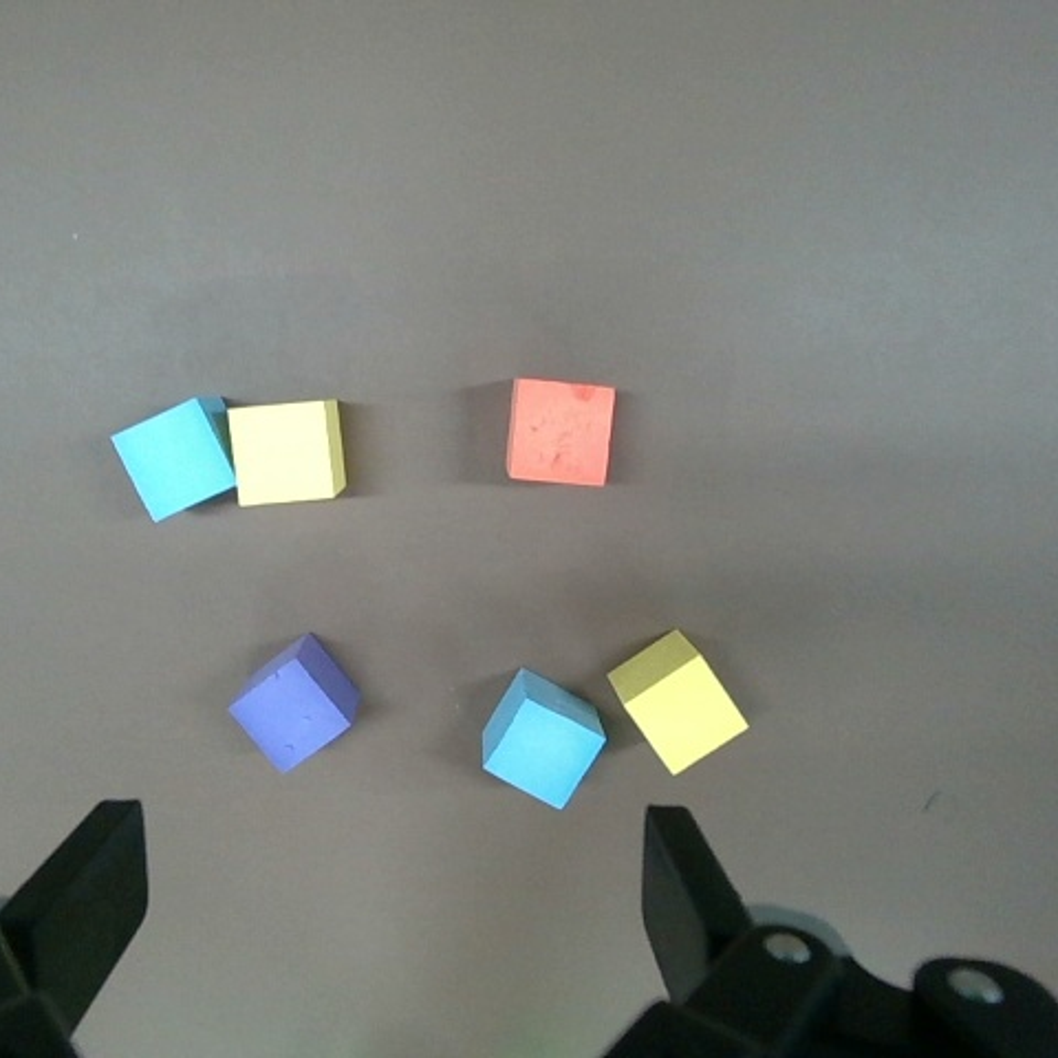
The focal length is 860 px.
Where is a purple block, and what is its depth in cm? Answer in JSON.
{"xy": [292, 702], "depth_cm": 56.5}
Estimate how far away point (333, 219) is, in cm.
56.8
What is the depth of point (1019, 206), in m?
0.57
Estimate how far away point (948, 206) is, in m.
0.57
